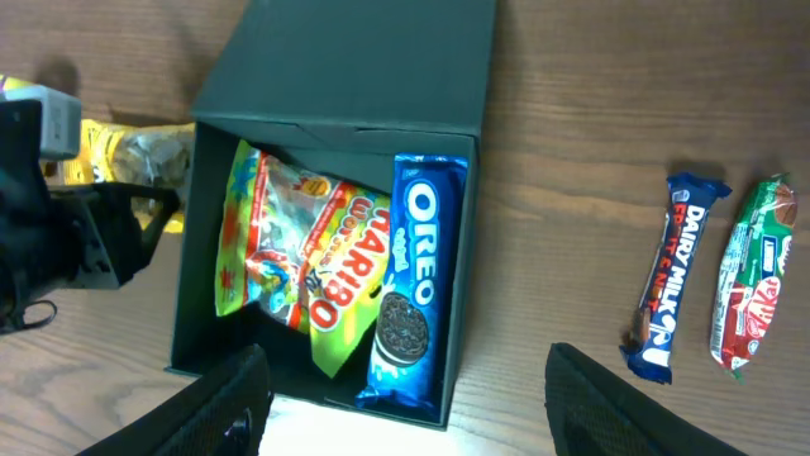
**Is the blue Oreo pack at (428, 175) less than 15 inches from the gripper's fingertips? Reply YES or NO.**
YES

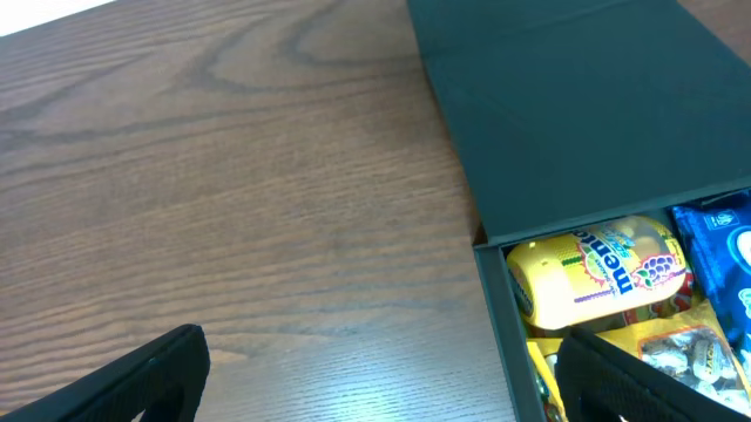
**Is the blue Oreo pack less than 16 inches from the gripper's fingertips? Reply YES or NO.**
YES

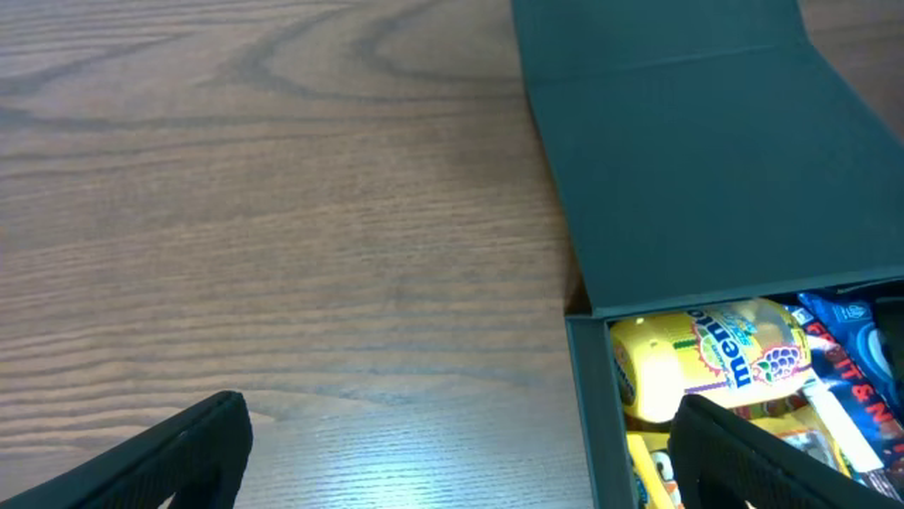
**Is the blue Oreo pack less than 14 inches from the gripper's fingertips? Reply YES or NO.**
YES

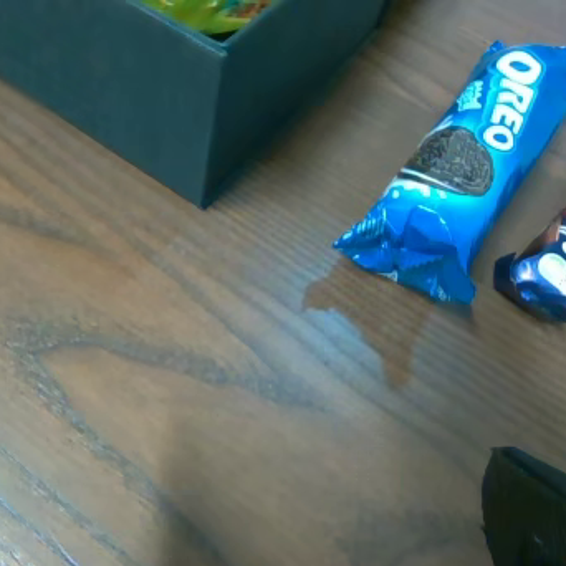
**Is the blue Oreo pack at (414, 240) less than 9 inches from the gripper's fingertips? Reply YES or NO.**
YES

